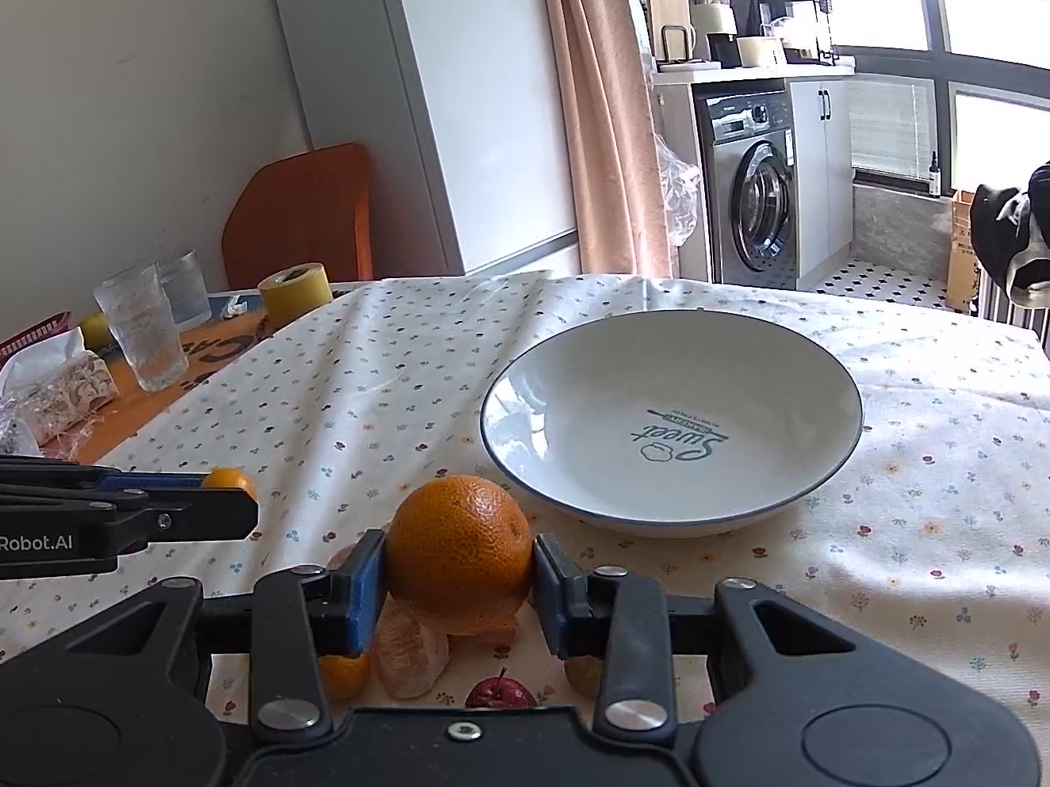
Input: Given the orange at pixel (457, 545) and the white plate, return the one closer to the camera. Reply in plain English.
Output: When the orange at pixel (457, 545) and the white plate are compared by distance to the camera, the closer is the orange.
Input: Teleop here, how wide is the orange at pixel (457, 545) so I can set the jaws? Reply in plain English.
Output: Side to side, the width of the orange at pixel (457, 545) is about 32 millimetres.
